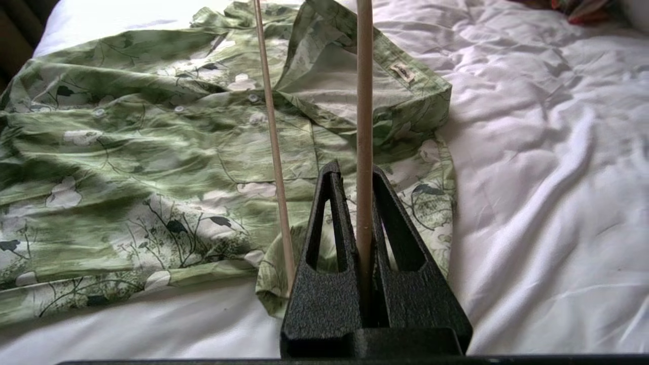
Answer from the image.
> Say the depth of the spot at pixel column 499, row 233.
I'd estimate 0.328 metres.
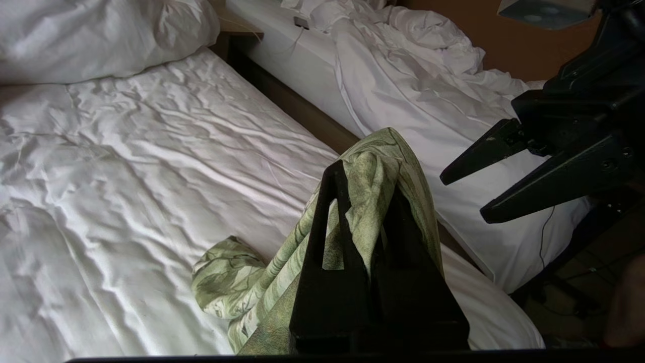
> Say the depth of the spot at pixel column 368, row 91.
I'd estimate 1.315 metres.
